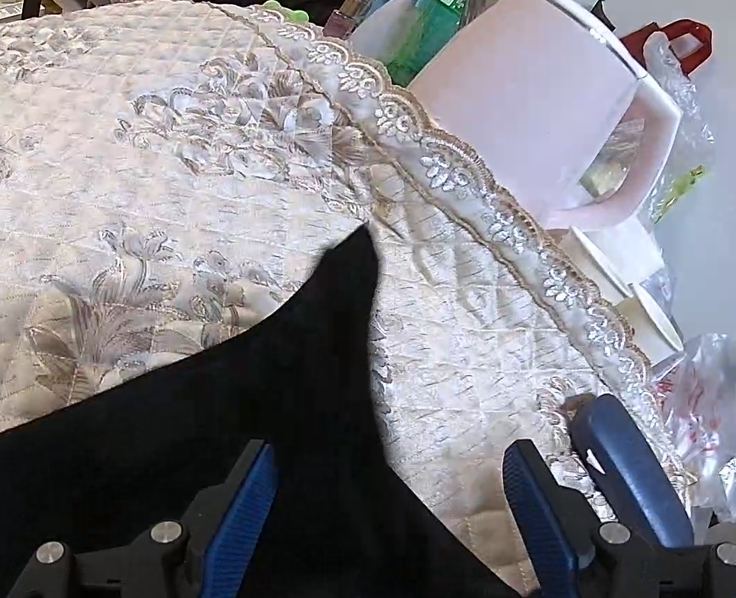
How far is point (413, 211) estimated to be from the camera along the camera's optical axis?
0.902 ft

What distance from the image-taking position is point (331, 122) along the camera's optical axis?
29.2 cm

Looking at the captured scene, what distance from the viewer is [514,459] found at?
100 millimetres

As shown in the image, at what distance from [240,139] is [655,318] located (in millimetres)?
339

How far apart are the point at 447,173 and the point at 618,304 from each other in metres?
0.170

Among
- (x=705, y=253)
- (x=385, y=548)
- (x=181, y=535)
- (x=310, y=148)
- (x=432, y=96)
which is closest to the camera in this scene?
(x=181, y=535)

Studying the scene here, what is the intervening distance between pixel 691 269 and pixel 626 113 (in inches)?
19.15

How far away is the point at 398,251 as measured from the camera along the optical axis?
0.286 metres

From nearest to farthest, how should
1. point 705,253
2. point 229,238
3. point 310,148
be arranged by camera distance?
point 229,238, point 310,148, point 705,253

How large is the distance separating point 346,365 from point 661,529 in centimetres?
24.0

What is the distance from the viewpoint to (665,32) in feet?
1.524

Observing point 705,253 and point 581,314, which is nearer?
point 581,314

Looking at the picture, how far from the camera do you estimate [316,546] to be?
143 mm

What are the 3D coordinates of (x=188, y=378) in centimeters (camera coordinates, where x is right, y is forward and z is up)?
(-7.1, 15.7, -3.0)

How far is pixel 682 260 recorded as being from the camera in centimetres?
58.4

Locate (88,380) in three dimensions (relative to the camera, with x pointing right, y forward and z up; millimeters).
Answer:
(-110, 140, -29)

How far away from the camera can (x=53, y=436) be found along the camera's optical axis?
11.3 centimetres

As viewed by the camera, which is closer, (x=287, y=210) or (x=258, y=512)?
(x=258, y=512)

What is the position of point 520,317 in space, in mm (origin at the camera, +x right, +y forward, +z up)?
(103, 278, -11)

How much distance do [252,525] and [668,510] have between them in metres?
0.283

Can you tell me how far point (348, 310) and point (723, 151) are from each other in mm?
701

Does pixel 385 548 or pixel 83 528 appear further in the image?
pixel 385 548

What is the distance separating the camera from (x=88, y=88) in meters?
0.239
